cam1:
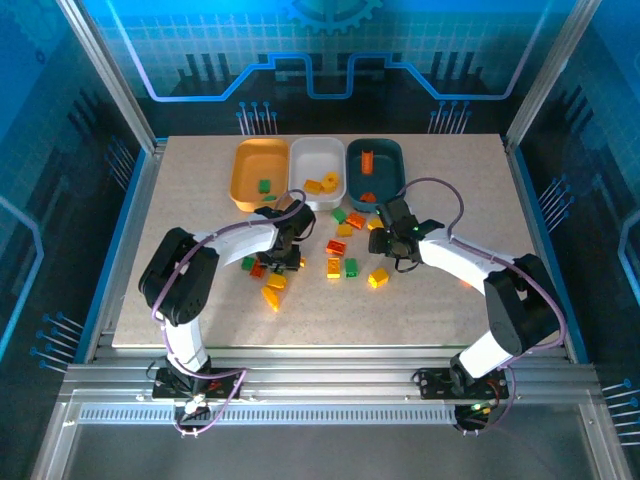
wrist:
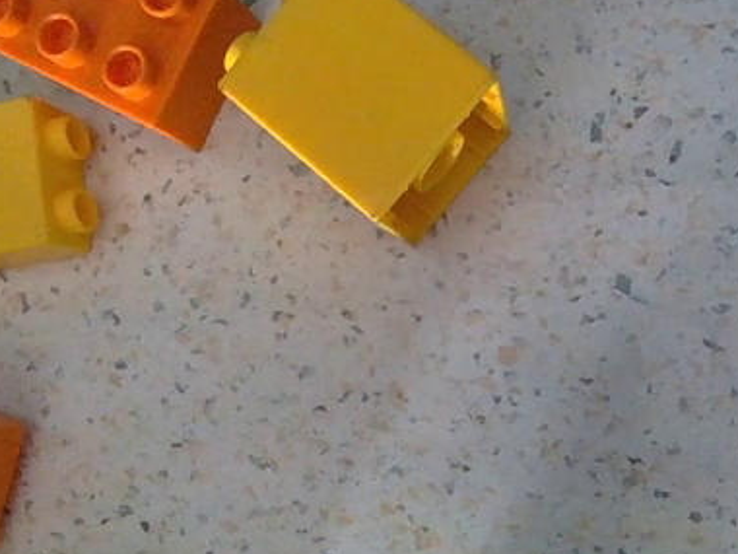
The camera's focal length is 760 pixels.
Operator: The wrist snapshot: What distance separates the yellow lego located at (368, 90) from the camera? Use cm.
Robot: 12.8 centimeters
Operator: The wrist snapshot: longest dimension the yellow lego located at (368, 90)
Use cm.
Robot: 4.8 centimeters
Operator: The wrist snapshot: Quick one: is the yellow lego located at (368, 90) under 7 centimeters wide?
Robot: Yes
